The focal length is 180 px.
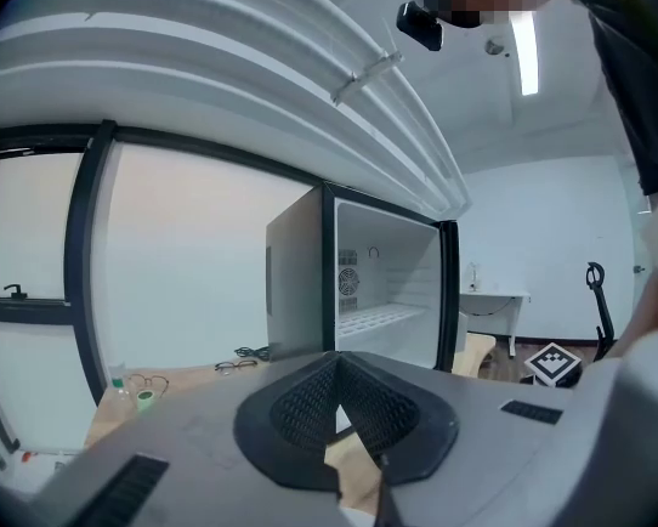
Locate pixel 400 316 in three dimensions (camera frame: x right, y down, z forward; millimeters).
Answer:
(176, 132, 429)

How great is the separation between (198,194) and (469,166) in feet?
11.311

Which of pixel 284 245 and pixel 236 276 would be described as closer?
pixel 284 245

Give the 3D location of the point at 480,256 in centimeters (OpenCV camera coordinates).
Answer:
(213.2, -9.4, 214.6)

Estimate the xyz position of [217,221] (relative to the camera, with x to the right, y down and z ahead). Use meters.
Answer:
(-0.602, -0.226, 0.900)

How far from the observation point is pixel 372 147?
1.263m

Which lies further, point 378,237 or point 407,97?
point 407,97

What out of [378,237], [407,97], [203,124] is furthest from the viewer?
[407,97]

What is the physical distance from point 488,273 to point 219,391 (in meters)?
2.976

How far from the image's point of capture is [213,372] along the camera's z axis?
506mm

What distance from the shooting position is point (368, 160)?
4.259ft

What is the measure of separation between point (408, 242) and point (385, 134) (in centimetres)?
97.2

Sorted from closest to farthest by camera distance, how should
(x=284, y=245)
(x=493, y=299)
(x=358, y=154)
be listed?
(x=284, y=245) → (x=358, y=154) → (x=493, y=299)

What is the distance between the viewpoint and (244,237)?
997 millimetres

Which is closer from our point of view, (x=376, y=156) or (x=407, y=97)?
(x=407, y=97)

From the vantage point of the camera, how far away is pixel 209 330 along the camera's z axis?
84.0 centimetres

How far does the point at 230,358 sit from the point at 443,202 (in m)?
2.901

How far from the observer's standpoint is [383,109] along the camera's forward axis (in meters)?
0.858

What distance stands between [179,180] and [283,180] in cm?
63.9

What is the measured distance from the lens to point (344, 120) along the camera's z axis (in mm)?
999

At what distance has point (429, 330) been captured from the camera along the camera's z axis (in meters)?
0.493

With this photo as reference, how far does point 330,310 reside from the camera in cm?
27.0

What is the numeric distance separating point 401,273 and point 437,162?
1.522 m
